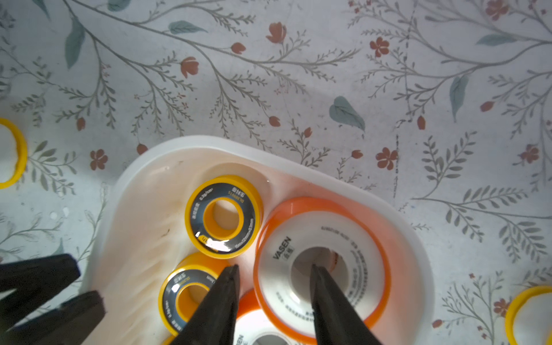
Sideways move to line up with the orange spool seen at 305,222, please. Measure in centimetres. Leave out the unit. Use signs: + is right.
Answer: 1.7
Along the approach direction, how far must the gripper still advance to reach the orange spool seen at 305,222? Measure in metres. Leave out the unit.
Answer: 0.019
